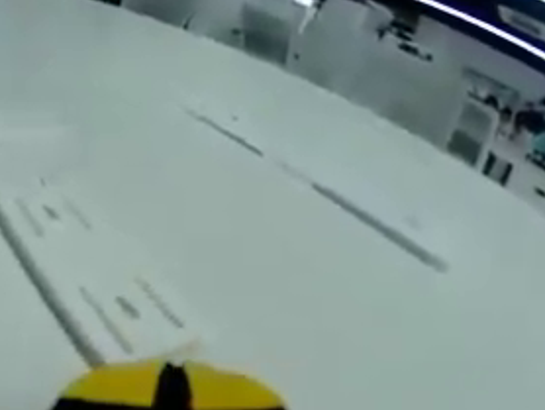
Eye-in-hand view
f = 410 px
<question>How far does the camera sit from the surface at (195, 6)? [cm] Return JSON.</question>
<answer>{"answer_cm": 258.9}</answer>
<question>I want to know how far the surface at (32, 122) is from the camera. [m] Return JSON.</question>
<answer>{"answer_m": 0.234}</answer>
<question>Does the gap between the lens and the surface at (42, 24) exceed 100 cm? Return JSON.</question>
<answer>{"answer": false}</answer>
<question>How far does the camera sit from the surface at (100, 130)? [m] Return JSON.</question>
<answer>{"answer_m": 0.267}</answer>
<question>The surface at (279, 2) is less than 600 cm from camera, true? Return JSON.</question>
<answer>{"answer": true}</answer>
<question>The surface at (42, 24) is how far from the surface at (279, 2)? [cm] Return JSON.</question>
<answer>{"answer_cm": 201.1}</answer>
